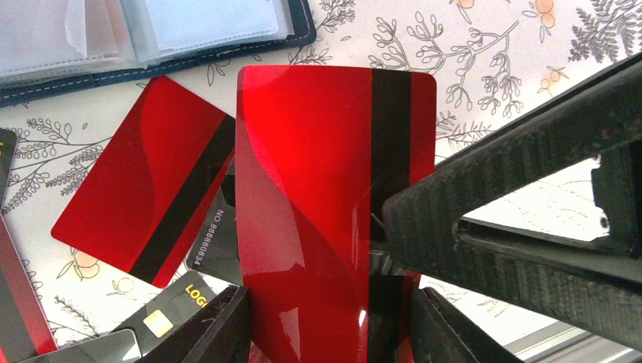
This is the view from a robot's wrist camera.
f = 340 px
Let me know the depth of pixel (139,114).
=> 15 centimeters.
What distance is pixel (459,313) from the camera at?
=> 7 centimeters.
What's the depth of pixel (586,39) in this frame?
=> 21 centimeters.
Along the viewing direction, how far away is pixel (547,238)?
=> 9 centimeters.
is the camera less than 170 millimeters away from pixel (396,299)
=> Yep.
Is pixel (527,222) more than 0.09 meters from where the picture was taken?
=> Yep.
